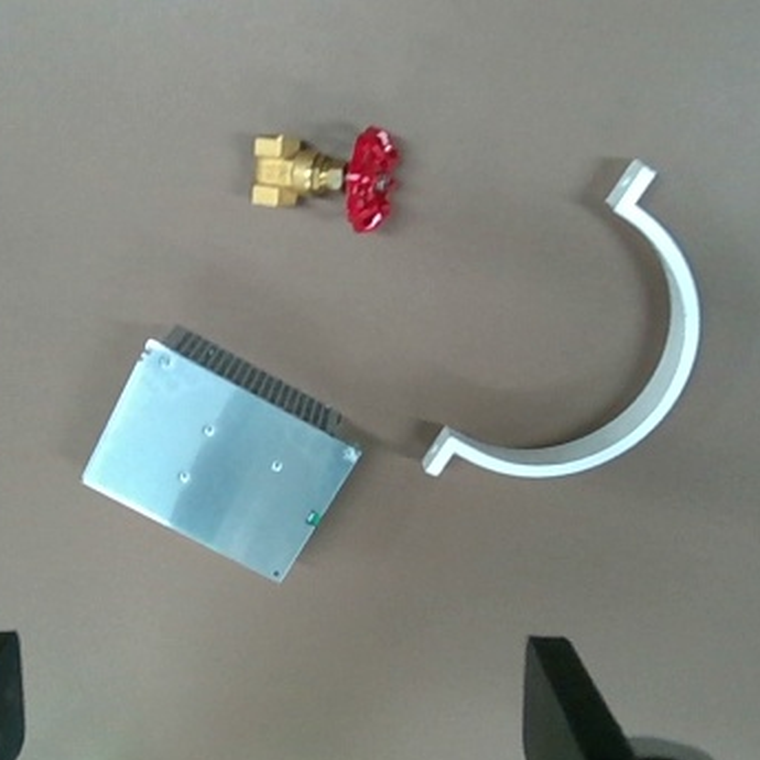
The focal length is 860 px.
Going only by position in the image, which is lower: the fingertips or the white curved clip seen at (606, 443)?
the fingertips
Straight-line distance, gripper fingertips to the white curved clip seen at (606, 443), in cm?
35 centimeters
